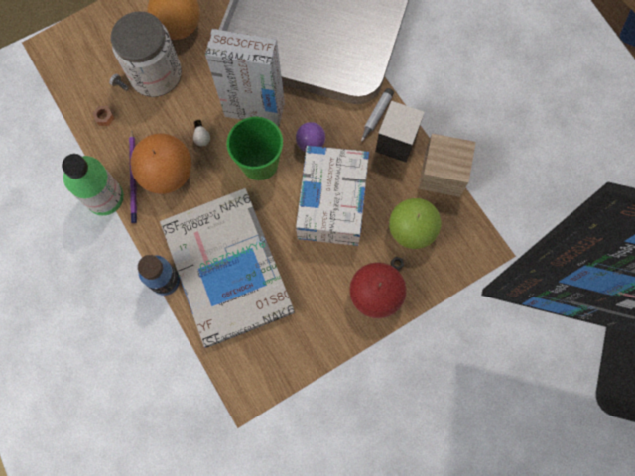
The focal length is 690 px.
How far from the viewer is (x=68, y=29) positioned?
105.3 centimetres

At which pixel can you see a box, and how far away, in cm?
(246, 74), 87.1 cm

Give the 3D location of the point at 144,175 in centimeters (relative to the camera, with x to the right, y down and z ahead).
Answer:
(-23.4, -8.5, 91.7)

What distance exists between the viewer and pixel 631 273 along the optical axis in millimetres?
596

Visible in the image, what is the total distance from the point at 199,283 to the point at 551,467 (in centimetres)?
50.8

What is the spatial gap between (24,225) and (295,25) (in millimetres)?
500

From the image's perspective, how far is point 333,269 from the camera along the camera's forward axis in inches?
37.37

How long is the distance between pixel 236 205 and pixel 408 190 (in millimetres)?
243

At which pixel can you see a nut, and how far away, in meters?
(101, 111), 1.008 meters

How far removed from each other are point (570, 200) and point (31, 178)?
0.770 metres

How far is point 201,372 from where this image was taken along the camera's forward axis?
2.996ft

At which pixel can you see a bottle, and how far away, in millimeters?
(91, 183), 878 millimeters

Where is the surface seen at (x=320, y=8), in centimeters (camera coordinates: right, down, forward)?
(0.5, -35.1, 105.4)

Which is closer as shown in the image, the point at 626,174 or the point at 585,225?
the point at 585,225

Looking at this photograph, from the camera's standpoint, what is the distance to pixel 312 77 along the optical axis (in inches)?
40.27

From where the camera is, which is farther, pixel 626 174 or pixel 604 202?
pixel 626 174

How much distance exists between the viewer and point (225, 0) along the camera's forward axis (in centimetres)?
106.3

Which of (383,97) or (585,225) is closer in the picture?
(585,225)

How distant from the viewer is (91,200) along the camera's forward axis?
90.7 cm

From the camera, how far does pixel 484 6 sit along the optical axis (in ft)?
3.462
